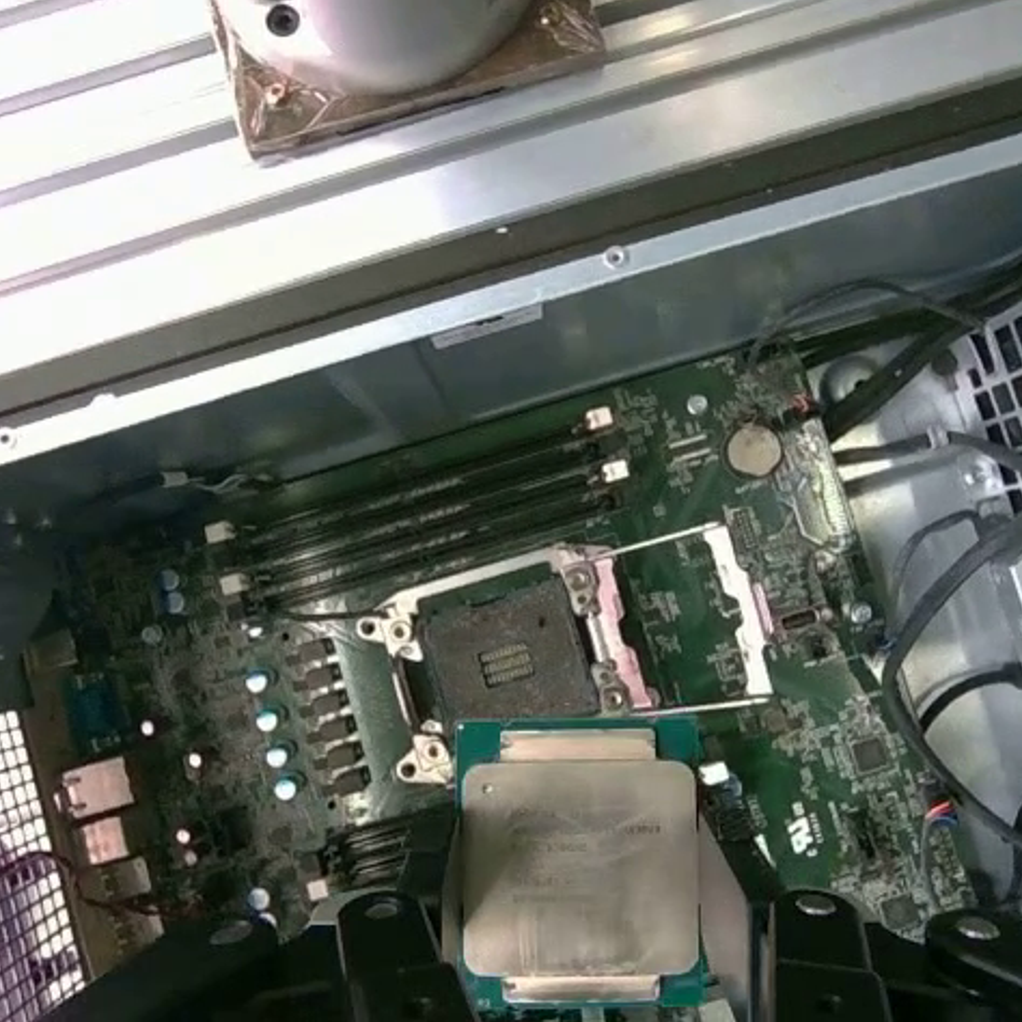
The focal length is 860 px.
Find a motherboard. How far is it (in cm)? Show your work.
Pixel: (628, 550)
Endpoints: (79, 855), (881, 627)
Size in pixels = √((881 - 79)² + (855 - 627)²) = 834 px
Real size ≈ 30.0 cm
Depth = focal length · real size / size in pixels = 860 · 30.0 / 834 = 30.9 cm
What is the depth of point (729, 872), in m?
0.129
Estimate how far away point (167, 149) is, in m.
0.371
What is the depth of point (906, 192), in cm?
18.4
